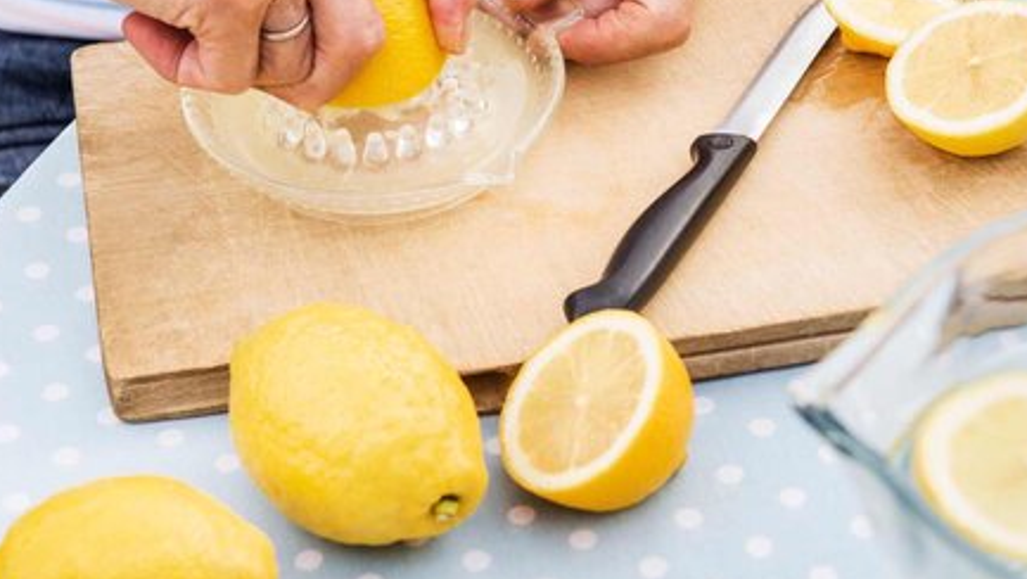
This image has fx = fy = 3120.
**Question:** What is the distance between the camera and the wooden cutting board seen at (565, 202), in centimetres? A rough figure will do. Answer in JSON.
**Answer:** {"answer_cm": 106}

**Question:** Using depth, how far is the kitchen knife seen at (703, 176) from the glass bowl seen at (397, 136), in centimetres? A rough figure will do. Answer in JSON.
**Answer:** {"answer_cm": 12}

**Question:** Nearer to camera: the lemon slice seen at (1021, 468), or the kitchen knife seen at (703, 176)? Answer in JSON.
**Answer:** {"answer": "lemon slice"}

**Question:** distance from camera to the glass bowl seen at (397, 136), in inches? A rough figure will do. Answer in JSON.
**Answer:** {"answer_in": 43}

